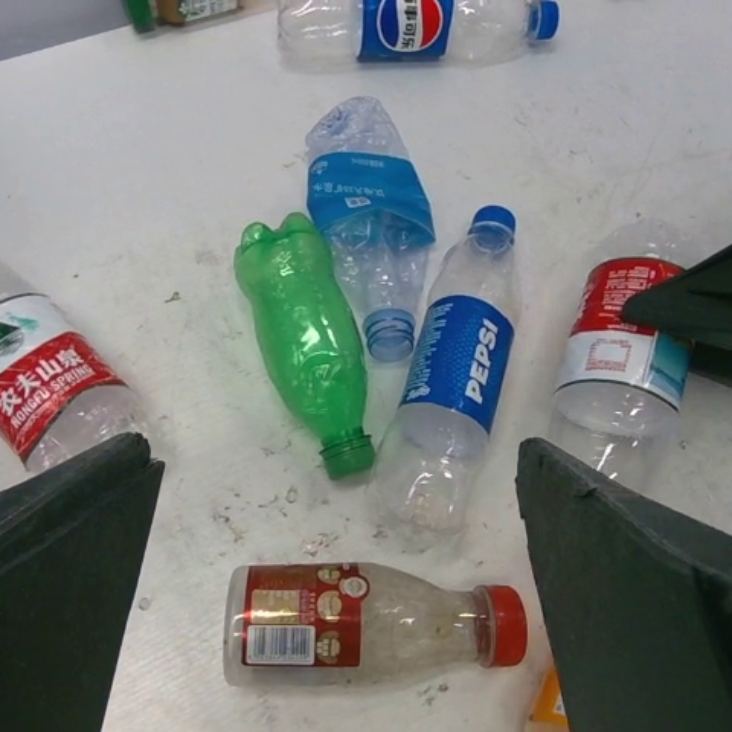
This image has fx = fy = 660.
If the red cap @ (504, 598) and the bottle @ (55, 400) were accidentally swapped, on which side of the bottle @ (55, 400) would the red cap @ (504, 598) then be, right or left? -> left
Would the red cap @ (504, 598) get closer to the centre if the camera's view shifted left? -> no
Suppose the bottle @ (55, 400) gets flicked horizontally so it leaves the picture as soon as possible. Does it go left or right? -> left
